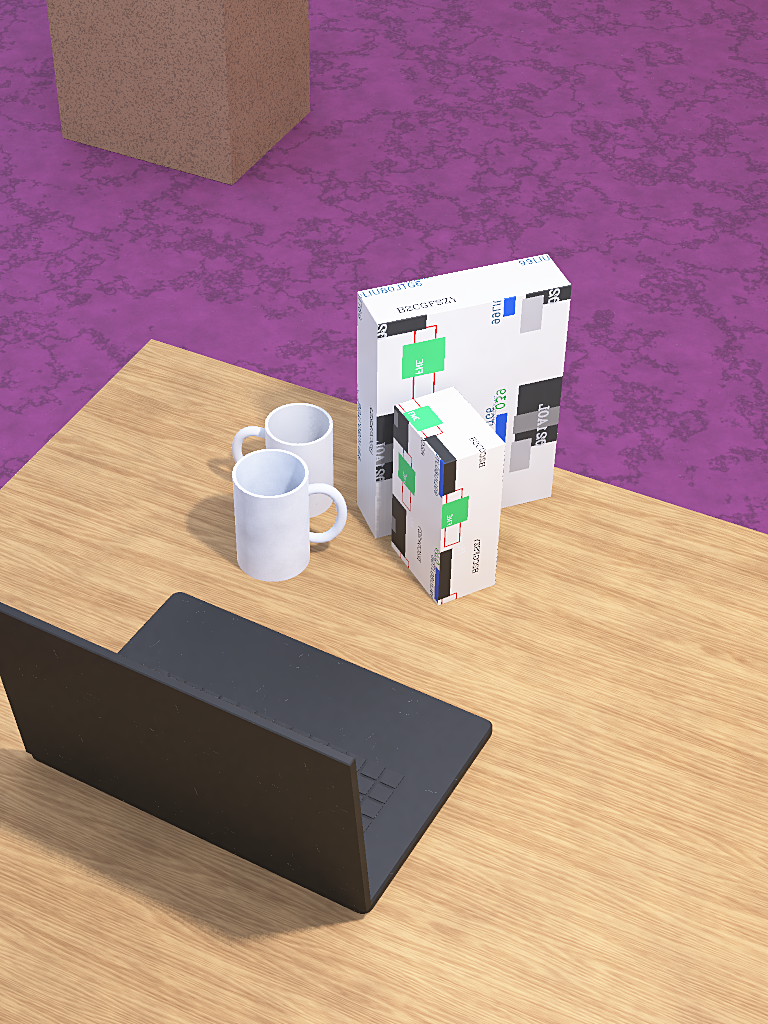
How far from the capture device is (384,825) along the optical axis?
1531 mm

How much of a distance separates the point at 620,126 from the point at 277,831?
3058mm

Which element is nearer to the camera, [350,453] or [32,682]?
[32,682]

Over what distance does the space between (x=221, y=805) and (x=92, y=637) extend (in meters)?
0.31

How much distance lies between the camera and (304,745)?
132.5 centimetres

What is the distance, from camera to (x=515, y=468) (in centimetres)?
182.3

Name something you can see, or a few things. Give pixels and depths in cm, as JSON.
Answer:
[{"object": "mug", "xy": [280, 518], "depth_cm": 171.6}, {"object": "laptop", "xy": [240, 753], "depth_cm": 138.5}]

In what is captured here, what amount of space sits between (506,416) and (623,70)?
2.85 metres

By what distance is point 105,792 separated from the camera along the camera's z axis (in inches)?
61.63

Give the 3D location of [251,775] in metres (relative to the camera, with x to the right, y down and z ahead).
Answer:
(-0.103, 0.204, 1.401)

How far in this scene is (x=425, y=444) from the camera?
1.65m

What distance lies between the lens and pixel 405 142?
13.583 feet

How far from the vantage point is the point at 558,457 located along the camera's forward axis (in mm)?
3305

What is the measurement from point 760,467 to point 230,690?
6.095 feet

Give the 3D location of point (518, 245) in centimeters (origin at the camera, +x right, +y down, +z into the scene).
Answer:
(28.5, -56.5, 382.7)

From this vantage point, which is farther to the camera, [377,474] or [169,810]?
[377,474]

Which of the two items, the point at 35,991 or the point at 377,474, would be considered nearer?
the point at 35,991

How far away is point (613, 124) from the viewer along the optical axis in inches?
165.87
